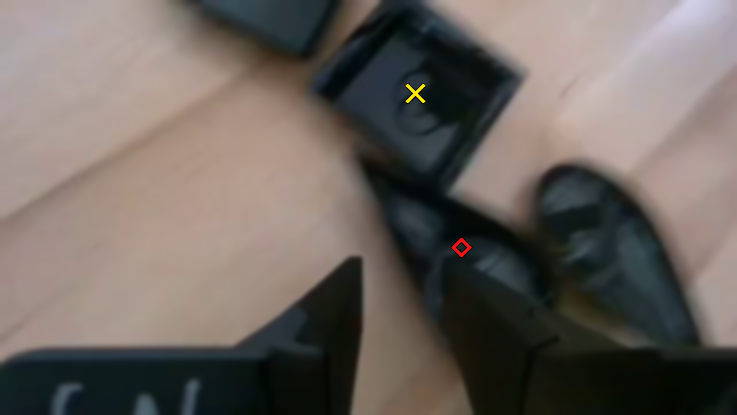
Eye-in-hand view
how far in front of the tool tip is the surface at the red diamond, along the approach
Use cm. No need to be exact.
2 centimetres
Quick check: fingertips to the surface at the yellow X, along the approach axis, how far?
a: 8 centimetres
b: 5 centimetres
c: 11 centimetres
b
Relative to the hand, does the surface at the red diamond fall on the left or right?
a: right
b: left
a
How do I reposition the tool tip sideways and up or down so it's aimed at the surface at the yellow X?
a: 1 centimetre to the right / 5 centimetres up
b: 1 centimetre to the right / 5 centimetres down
a
